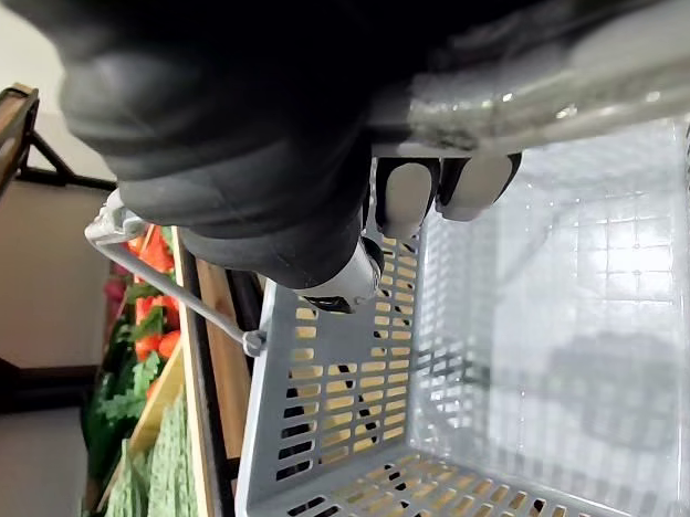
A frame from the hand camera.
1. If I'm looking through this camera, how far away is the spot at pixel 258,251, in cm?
7.3 cm
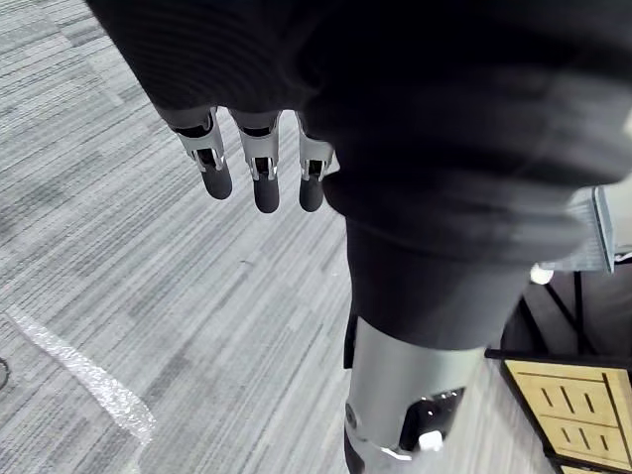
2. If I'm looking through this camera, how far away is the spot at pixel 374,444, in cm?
6.8 cm
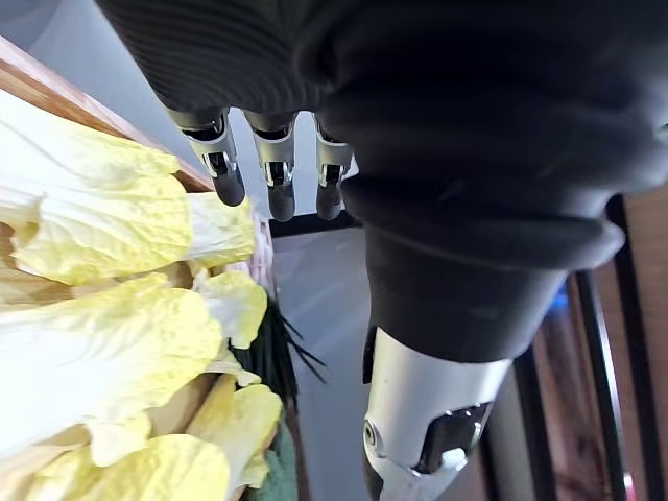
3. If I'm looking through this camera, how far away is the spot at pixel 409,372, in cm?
6.5 cm
